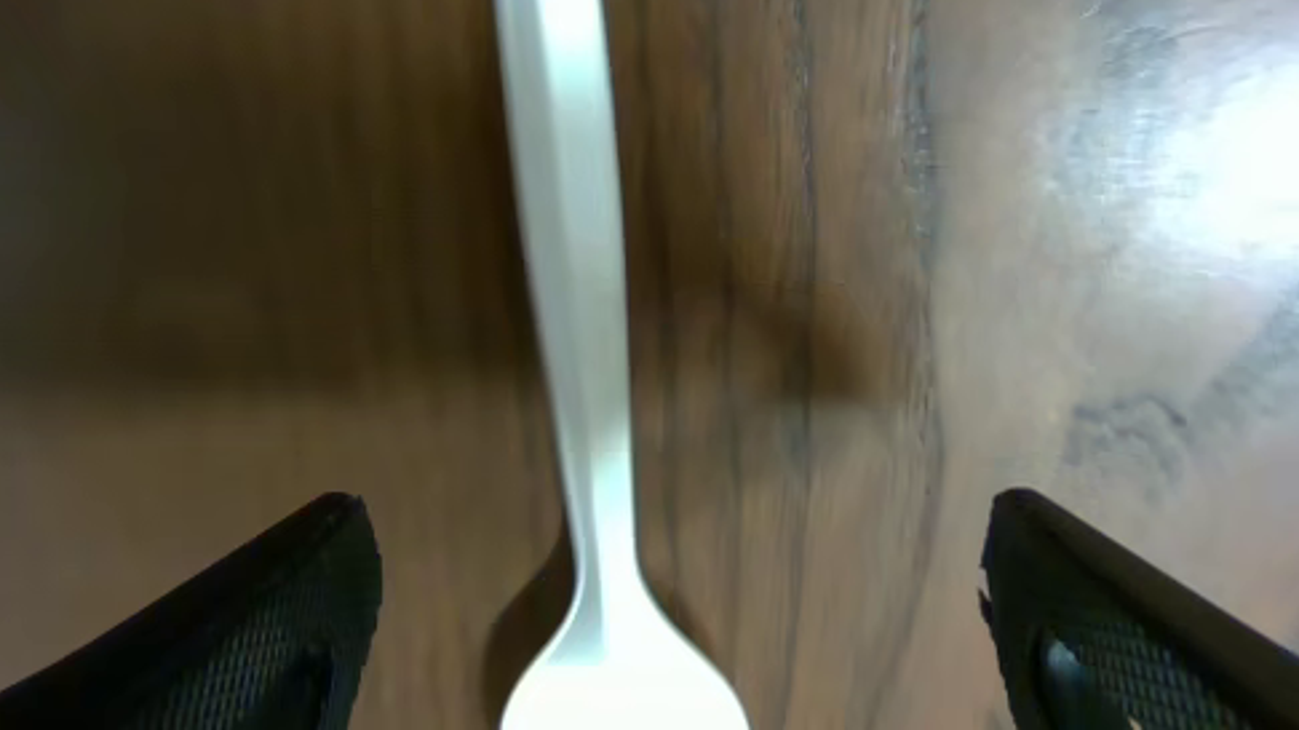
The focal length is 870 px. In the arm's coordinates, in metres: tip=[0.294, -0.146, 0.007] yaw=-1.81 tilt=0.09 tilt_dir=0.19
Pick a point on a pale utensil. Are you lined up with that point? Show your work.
Pale utensil: pixel (616, 675)
Where the gripper would land: (672, 450)
Offset right in the image ~ -0.008 m
Offset up in the image ~ -0.036 m
Image right, in the arm's axes = (cos(yaw), sin(yaw)) = (cos(-1.81), sin(-1.81)) = (-0.237, -0.972)
Image up, in the arm's axes = (-sin(yaw), cos(yaw)) = (0.972, -0.237)
Move = offset right * image right + offset up * image up = -0.008 * (-0.237, -0.972) + (-0.036) * (0.972, -0.237) = (-0.033, 0.016) m
New position = tip + move = (0.294, -0.146) + (-0.033, 0.016) = (0.261, -0.130) m
Length of the move = sqrt((-0.033)**2 + 0.016**2) = 0.037 m
Lined up (within 0.02 m)? 0.037 >= 0.02, so no
